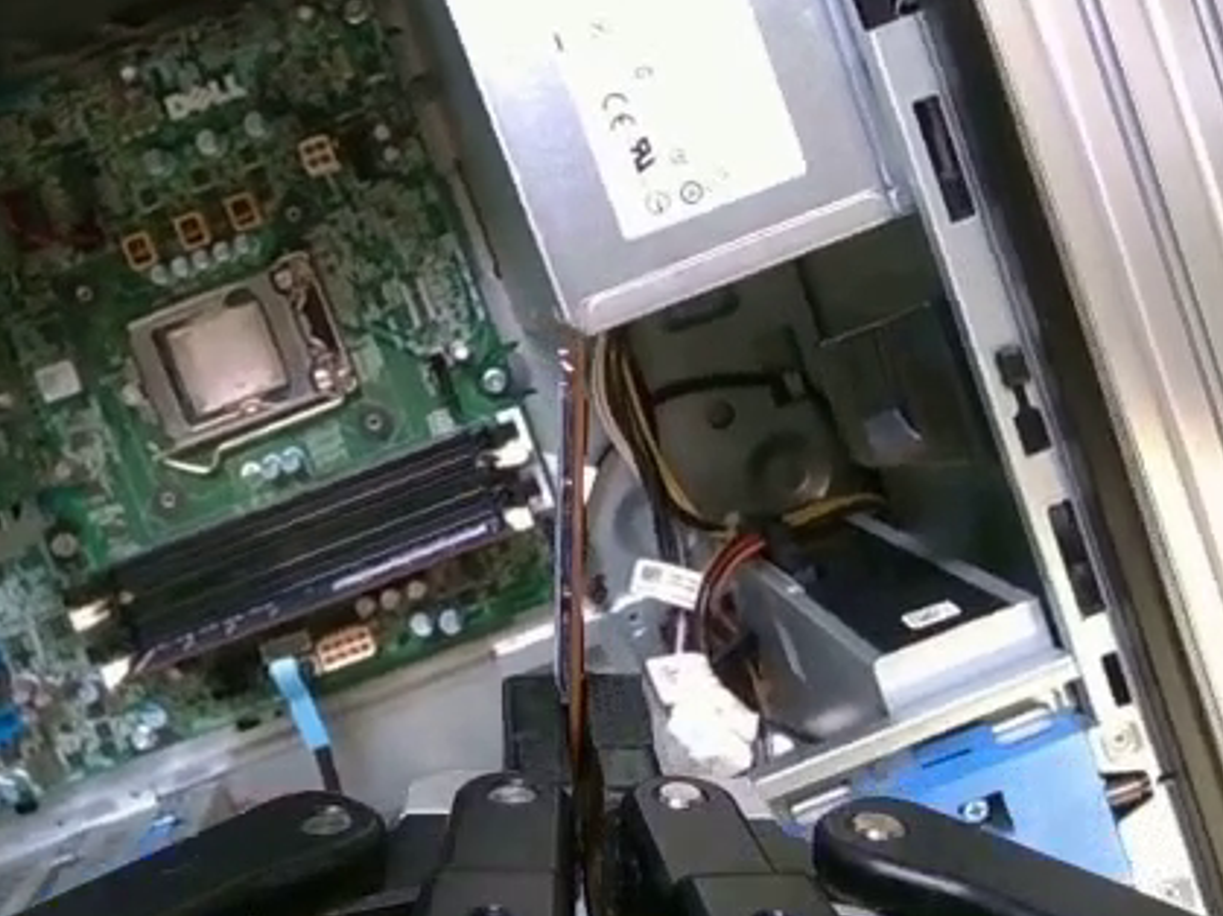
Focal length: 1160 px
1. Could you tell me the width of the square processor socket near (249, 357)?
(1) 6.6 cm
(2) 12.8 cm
(1)
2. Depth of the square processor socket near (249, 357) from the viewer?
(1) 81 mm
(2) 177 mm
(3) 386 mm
(3)
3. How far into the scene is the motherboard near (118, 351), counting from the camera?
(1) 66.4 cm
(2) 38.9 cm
(2)
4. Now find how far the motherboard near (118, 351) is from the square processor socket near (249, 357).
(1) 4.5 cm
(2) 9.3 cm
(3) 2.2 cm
(1)
